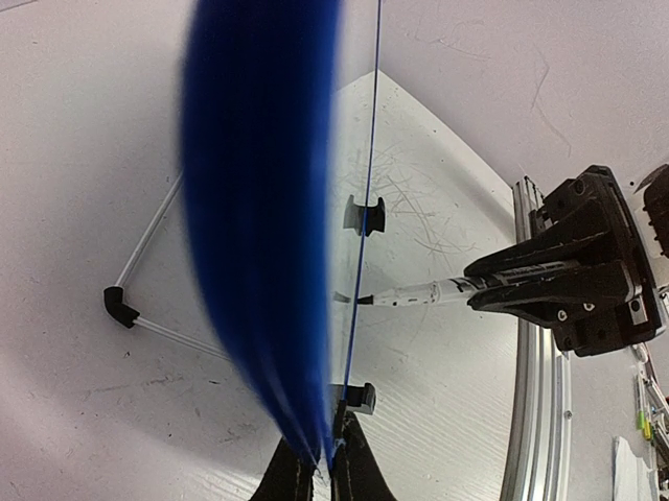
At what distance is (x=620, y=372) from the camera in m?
0.506

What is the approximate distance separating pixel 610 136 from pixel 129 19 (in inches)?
31.44

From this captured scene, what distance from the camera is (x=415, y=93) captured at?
0.618 meters

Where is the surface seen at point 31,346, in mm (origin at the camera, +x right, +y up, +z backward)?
(-154, -54, -138)

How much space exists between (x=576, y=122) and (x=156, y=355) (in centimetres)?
72.1

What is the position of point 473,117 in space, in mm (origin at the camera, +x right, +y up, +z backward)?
(277, 238, -602)

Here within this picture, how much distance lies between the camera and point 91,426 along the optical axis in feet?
0.445

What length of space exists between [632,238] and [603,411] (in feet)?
1.509

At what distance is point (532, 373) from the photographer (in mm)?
329

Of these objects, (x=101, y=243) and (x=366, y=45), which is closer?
(x=101, y=243)

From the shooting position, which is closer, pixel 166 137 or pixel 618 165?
pixel 166 137

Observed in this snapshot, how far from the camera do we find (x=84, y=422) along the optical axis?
0.134m

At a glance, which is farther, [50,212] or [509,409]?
[509,409]

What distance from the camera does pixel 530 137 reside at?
1.899 feet

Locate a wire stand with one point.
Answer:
[120, 308]

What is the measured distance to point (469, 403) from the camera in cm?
27.4

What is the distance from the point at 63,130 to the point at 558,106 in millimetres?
720

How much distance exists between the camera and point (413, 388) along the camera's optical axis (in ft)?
0.832
